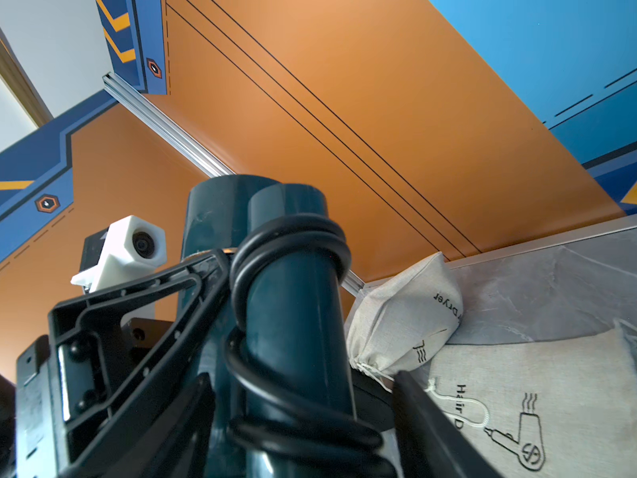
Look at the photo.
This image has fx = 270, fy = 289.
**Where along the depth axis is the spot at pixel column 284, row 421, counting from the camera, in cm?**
6.5

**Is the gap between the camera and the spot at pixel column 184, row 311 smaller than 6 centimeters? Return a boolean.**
false

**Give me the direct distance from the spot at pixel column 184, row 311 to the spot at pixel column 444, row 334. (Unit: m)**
0.442

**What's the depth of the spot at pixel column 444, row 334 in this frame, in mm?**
446

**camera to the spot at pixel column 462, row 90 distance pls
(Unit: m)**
0.369

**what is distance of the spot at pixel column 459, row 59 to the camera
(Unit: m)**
0.345

